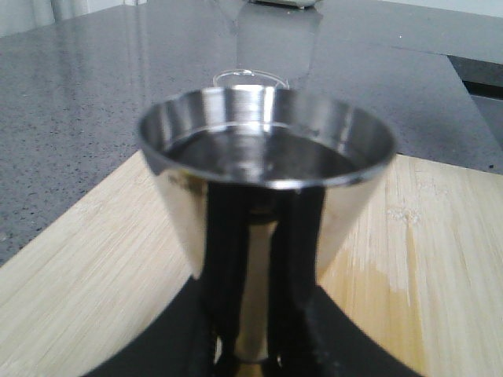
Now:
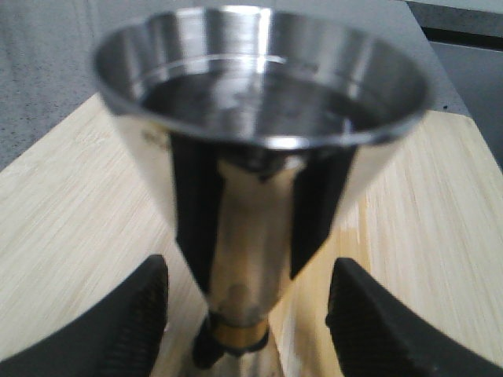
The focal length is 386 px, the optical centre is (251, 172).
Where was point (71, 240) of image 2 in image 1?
[133, 280]
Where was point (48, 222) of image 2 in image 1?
[111, 261]
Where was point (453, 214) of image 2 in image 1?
out of view
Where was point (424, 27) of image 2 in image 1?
[466, 82]
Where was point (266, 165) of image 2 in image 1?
moved
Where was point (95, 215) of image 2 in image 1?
[154, 257]
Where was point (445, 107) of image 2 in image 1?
[490, 167]
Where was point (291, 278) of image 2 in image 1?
moved
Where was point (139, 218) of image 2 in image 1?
hidden
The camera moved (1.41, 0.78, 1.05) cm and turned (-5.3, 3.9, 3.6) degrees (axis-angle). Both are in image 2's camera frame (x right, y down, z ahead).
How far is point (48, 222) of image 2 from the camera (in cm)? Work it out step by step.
Match in image 1: (111, 261)
Lens distortion: small
Corrected for the turn = (111, 261) rotated by (5.3, -3.9, -3.6) degrees = (88, 235)
Disparity in x = 88 − 48 = 40 px
Pixels from centre = 88 − 251 = -163 px
Depth = (focal length × move right − pixels from centre × move ahead) / disparity = (386 × 1.41 − (-163) × 1.05) / 40 = (544.26 − (-171.15)) / 40 = 715.41 / 40 = 17.9 cm
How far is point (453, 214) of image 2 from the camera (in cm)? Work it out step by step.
Match in image 1: out of view, so can't triangulate
Depth by eye ≈ 20.8 cm
